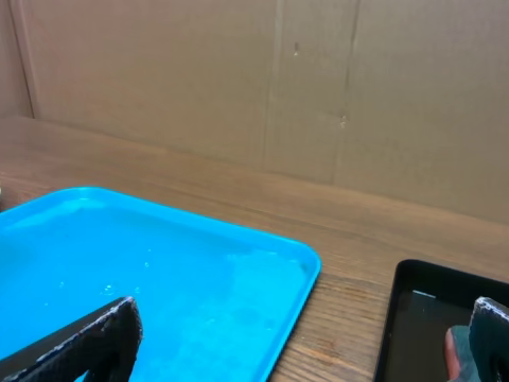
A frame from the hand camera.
Q1. How much approach distance remains between the fingertips and the tray at pixel (90, 245), in cm? Round it. Number only.
A1. 28

Q2. Is the tray at pixel (90, 245) leftward or rightward of the gripper?
A2. left

